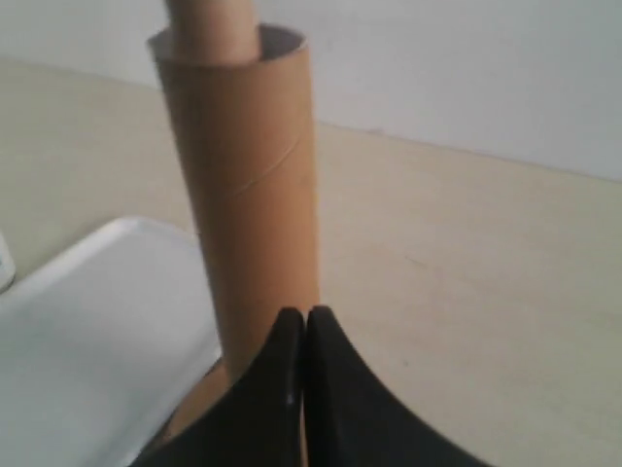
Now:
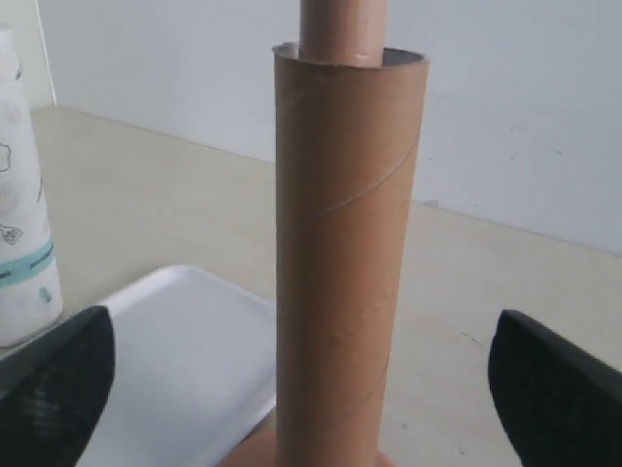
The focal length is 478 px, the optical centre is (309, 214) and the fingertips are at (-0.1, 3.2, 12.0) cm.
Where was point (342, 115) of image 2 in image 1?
[225, 110]
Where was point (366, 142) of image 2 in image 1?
[255, 134]
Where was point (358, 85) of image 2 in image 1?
[234, 83]
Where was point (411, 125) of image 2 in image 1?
[299, 111]
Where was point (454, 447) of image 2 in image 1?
[399, 360]
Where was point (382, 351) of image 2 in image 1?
[305, 304]
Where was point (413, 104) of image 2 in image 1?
[299, 92]
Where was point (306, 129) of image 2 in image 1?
[193, 124]
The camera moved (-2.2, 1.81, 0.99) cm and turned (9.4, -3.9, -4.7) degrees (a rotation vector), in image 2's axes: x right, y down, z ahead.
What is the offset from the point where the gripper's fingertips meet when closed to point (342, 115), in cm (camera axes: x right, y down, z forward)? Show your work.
In image 1: (225, 110)
Lens distortion: small
Without the rotation = (225, 110) rotated by (-9.4, 3.9, 4.7) degrees = (265, 186)
Parallax in x = 265 − 342 = -77 px
Pixels from centre = 265 − 309 = -44 px
Depth = (focal length × move right − pixels from centre × move ahead) ÷ parallax = (478 × (-2.2) − (-44) × 0.99) ÷ (-77) = (-1051.6 − (-43.56)) ÷ (-77) = -1008.04 ÷ (-77) = 13.1 cm
Right of the camera = (x − centre x) × depth ÷ focal length = (342 − 309) × 13.1 ÷ 478 = 0.9 cm
Down from the camera = (y − centre y) × depth ÷ focal length = (115 − 214) × 13.1 ÷ 478 = -2.7 cm
Offset = (right, down, depth) − fingertips = (0.9, -2.7, 13.1) − (-0.1, 3.2, 12.0) = (1.0, -5.9, 1.1) cm
Between the fingers? no
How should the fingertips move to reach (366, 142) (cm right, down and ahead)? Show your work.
In image 1: (255, 134)
Lens distortion: small
Without the rotation = (255, 134) rotated by (-9.4, 3.9, 4.7) degrees = (292, 211)
Parallax in x = 292 − 366 = -74 px
Pixels from centre = 292 − 309 = -17 px
Depth = (focal length × move right − pixels from centre × move ahead) ÷ parallax = (478 × (-2.2) − (-17) × 0.99) ÷ (-74) = (-1051.6 − (-16.83)) ÷ (-74) = -1034.77 ÷ (-74) = 14.0 cm
Right of the camera = (x − centre x) × depth ÷ focal length = (366 − 309) × 14.0 ÷ 478 = 1.7 cm
Down from the camera = (y − centre y) × depth ÷ focal length = (142 − 214) × 14.0 ÷ 478 = -2.1 cm
Offset = (right, down, depth) − fingertips = (1.7, -2.1, 14.0) − (-0.1, 3.2, 12.0) = (1.8, -5.3, 2.0) cm
Between the fingers? no
